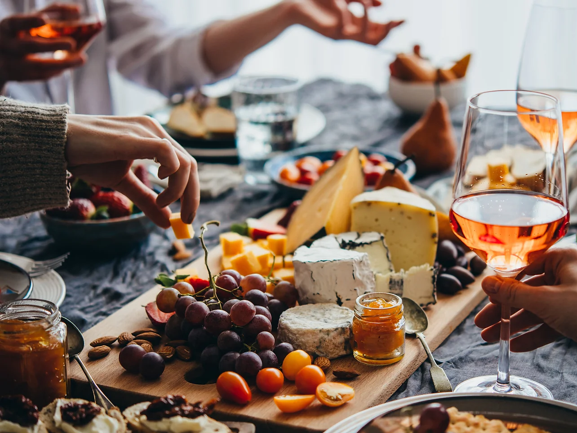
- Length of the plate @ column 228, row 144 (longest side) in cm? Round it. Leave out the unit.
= 19
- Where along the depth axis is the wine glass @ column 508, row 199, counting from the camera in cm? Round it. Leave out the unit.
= 70
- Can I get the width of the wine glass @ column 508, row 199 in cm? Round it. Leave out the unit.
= 8
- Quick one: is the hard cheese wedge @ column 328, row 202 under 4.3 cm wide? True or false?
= false
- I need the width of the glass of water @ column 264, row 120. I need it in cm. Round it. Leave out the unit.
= 7
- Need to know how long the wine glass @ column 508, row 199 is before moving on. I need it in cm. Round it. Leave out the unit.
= 22
